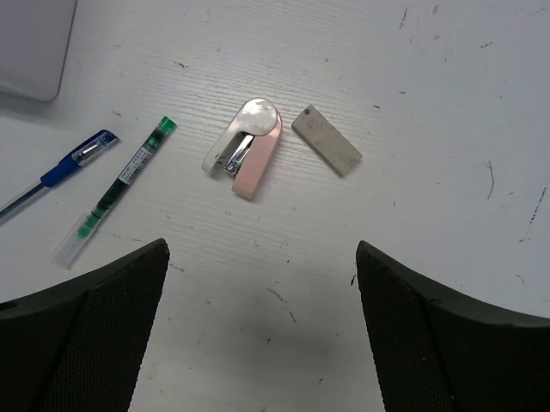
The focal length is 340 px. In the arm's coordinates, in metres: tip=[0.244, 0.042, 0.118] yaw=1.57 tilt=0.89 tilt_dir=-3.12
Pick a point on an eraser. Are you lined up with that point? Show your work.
Eraser: pixel (310, 124)
Spot straight below the gripper: (271, 233)
Error right in the image ≈ 0.029 m
Error up in the image ≈ 0.079 m
Image right, in the arm's axes = (cos(yaw), sin(yaw)) = (cos(1.57), sin(1.57)) = (0.001, 1.000)
Image up, in the arm's axes = (-sin(yaw), cos(yaw)) = (-1.000, 0.001)
Move = error right × image right + error up × image up = 0.029 × (0.001, 1.000) + 0.079 × (-1.000, 0.001) = (-0.079, 0.029) m
Target = tip + move = (0.244, 0.042) + (-0.079, 0.029) = (0.165, 0.071) m
Distance to move = √((-0.079)² + 0.029²) = 0.084 m
Lined up (within 0.02 m)? 0.084 ≥ 0.02, so no
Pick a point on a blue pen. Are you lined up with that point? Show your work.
Blue pen: pixel (71, 163)
Spot straight below the gripper: (271, 233)
Error right in the image ≈ -0.150 m
Error up in the image ≈ 0.052 m
Image right, in the arm's axes = (cos(yaw), sin(yaw)) = (cos(1.57), sin(1.57)) = (0.001, 1.000)
Image up, in the arm's axes = (-sin(yaw), cos(yaw)) = (-1.000, 0.001)
Move = error right × image right + error up × image up = -0.150 × (0.001, 1.000) + 0.052 × (-1.000, 0.001) = (-0.052, -0.150) m
Target = tip + move = (0.244, 0.042) + (-0.052, -0.150) = (0.192, -0.108) m
Distance to move = √((-0.052)² + (-0.150)²) = 0.159 m
Lined up (within 0.02 m)? 0.159 ≥ 0.02, so no
